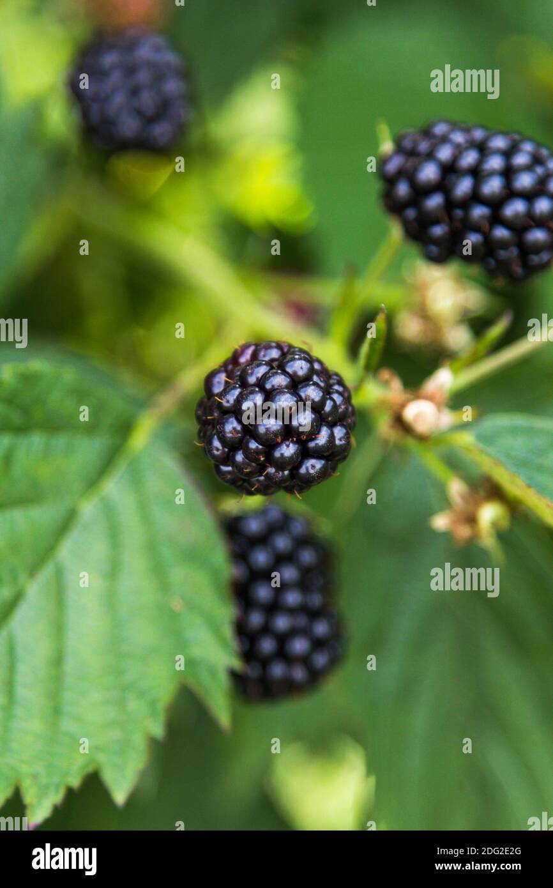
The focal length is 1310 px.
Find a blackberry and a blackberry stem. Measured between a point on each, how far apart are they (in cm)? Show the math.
Blackberry: at (283, 610), depth ≈ 17.6 cm
Blackberry stem: at (364, 288), depth ≈ 17.4 cm
Offset in the image plane ≈ 4.4 cm
Depth offset = 17.6 − 17.4 = 0.2 cm
Total distance = √(offset in the image plane² + depth offset²) = √(4.4² + 0.2²) = 4.4 cm
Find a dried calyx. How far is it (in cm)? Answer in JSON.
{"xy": [473, 513], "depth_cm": 15.8}
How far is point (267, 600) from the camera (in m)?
0.176
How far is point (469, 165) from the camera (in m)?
0.159
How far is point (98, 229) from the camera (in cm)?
21.9
